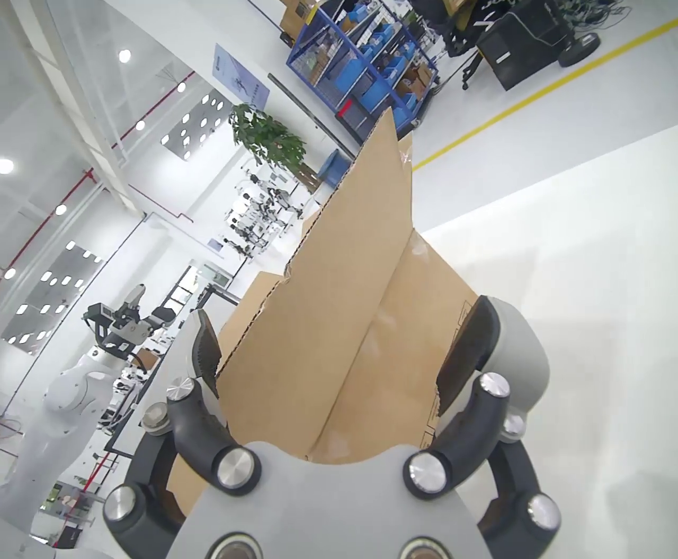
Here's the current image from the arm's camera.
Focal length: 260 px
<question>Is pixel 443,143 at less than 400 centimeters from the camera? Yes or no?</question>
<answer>yes</answer>
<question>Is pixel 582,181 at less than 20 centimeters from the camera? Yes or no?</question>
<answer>no</answer>
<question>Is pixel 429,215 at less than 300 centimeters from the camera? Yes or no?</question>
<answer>yes</answer>
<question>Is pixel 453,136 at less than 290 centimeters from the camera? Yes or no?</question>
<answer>yes</answer>
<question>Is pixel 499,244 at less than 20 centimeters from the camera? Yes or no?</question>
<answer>no</answer>
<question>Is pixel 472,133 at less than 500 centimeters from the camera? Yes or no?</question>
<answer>yes</answer>
